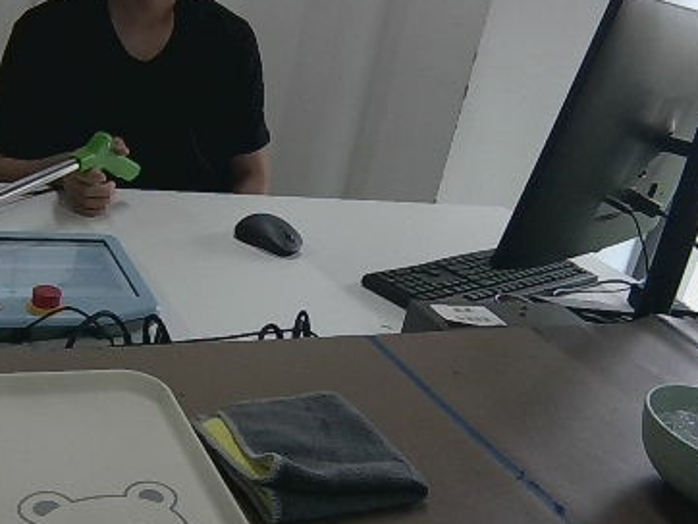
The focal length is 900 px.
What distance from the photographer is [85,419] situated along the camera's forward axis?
59.9 cm

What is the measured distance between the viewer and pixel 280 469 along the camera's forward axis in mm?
548

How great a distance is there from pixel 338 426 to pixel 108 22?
106.2 cm

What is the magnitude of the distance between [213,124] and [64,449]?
1.086 m

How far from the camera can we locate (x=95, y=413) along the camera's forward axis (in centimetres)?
60.6

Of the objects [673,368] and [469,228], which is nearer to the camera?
[673,368]

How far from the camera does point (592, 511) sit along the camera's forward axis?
2.113 feet

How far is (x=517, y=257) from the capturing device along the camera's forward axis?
3.285 ft

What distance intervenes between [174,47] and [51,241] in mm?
574

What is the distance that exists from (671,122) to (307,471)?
78.9cm

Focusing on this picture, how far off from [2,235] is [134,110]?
0.523 meters

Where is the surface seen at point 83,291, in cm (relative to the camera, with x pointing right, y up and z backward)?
(-28.7, -3.2, -95.9)

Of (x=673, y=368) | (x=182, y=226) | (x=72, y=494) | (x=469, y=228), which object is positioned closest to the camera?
(x=72, y=494)

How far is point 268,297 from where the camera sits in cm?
114.3

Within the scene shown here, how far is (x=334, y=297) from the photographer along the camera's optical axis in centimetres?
119.3

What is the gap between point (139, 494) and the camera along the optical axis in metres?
0.537

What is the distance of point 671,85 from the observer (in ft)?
3.565

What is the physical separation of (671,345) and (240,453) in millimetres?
602

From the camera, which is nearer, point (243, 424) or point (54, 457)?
point (54, 457)

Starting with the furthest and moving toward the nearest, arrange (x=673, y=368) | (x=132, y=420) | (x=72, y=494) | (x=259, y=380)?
(x=673, y=368) > (x=259, y=380) > (x=132, y=420) > (x=72, y=494)

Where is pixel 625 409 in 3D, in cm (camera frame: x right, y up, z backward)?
(24.9, -13.3, -81.9)

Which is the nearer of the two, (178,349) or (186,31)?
(178,349)

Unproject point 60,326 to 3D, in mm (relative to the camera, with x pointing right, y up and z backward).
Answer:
(-285, -64, -875)
